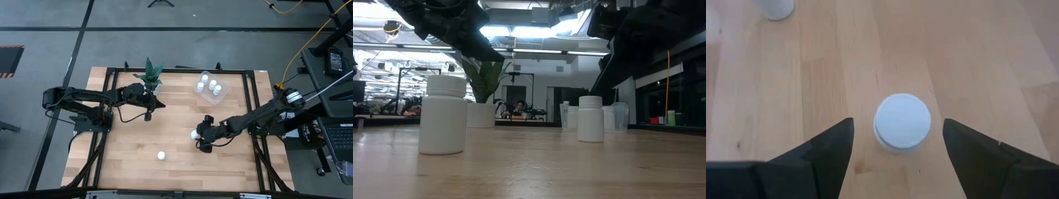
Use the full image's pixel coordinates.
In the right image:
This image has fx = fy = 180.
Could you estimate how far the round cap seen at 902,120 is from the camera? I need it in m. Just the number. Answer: 0.106
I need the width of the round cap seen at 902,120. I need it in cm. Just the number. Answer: 3.4
